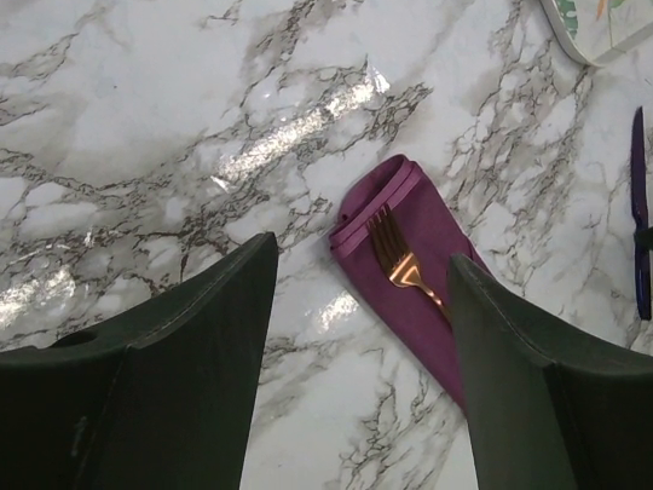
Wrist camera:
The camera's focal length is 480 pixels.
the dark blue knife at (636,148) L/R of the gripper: right
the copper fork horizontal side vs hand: right
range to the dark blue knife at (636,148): 0.479 m
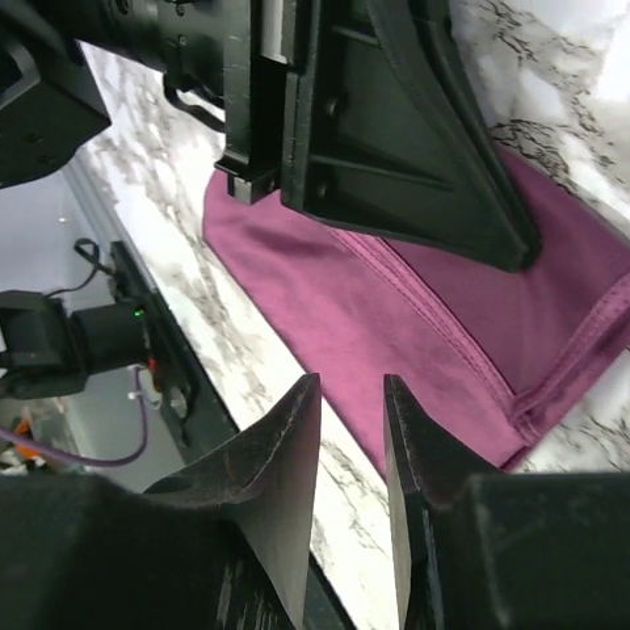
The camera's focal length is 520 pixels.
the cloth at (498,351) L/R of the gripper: right
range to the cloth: 0.202 m
